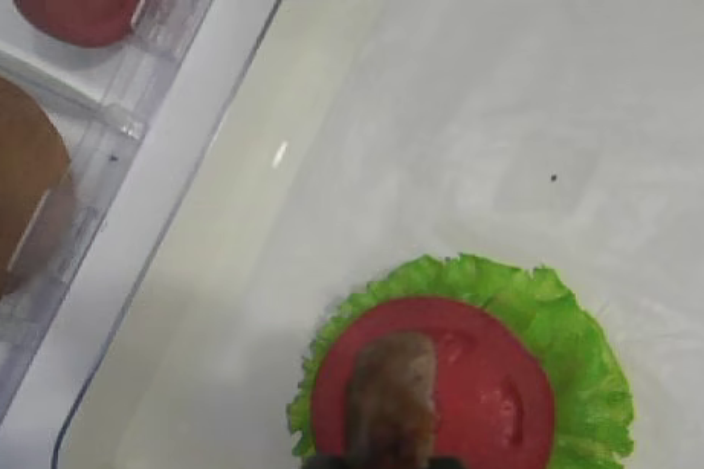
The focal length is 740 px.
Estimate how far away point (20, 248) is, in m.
0.313
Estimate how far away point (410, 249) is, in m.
0.290
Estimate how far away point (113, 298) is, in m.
0.330
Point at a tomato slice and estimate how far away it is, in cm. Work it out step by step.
Pixel: (89, 23)
Endpoints: (31, 23), (130, 23)
Span in pixels = 130 - 31 = 99 px
Real span ≈ 4.0 cm
Distance = focal length * real span / span in pixels = 740 * 4.0 / 99 = 29.9 cm
